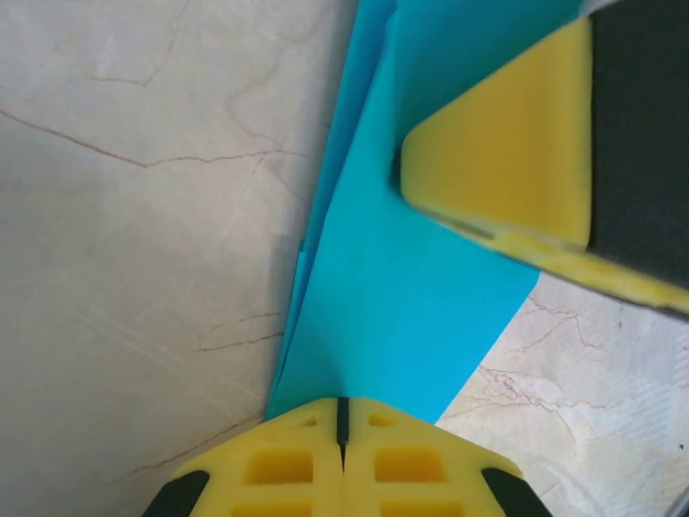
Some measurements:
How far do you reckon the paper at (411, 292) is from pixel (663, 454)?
about 0.276 m
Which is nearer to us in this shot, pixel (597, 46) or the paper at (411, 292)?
pixel (597, 46)
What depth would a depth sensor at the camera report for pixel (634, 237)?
about 0.062 m
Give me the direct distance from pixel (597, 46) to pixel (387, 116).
about 0.040 m
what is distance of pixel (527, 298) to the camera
about 0.143 m
